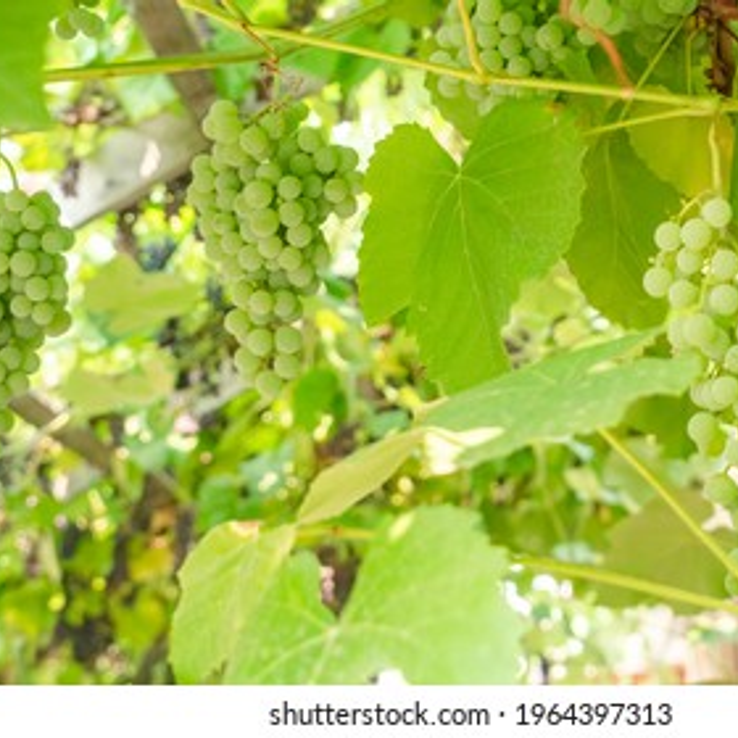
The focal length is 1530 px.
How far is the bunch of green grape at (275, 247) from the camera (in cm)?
88.2
